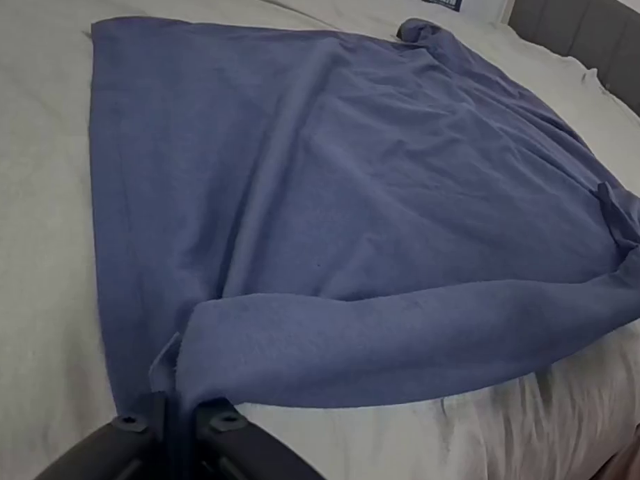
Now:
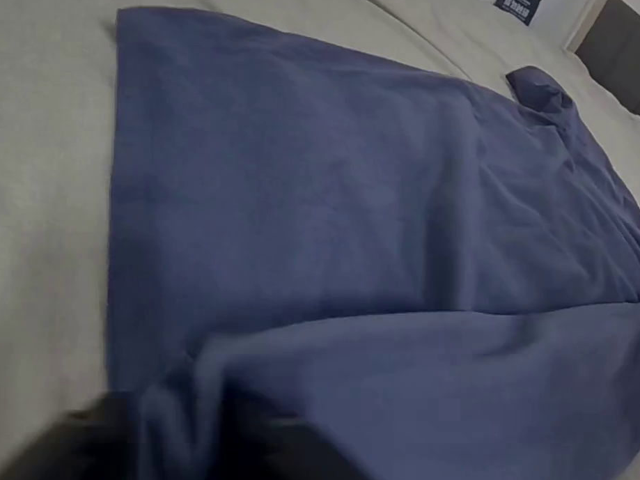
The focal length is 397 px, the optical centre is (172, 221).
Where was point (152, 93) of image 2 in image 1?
[114, 55]
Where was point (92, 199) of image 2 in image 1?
[83, 91]
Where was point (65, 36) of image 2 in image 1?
[63, 39]
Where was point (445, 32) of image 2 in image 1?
[341, 15]
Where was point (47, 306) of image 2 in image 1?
[62, 122]
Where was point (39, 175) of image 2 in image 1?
[56, 86]
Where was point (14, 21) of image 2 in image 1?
[32, 36]
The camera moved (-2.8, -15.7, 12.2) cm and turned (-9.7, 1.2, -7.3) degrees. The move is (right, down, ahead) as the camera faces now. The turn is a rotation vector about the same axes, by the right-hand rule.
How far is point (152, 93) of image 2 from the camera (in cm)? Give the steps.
Match in image 1: (114, 55)
Lens distortion: too large to triangulate
Depth ≈ 20.8 cm
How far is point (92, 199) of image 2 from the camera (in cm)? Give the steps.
Match in image 1: (83, 91)
Lens distortion: too large to triangulate
Depth ≈ 16.4 cm
